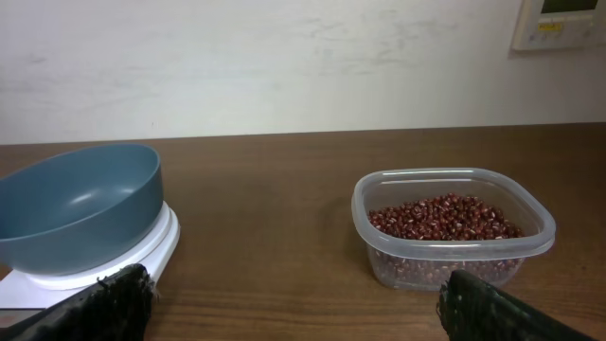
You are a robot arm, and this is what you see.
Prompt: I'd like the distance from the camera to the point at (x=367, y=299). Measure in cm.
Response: 28.1 cm

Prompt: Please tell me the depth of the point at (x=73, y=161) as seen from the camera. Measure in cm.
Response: 35.7 cm

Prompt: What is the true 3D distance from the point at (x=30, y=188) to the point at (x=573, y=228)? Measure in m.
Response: 0.600 m

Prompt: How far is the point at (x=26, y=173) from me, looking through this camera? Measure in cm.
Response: 32.8 cm

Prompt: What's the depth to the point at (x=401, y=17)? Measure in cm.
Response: 51.0 cm

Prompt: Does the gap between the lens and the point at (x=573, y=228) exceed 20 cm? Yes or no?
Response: yes

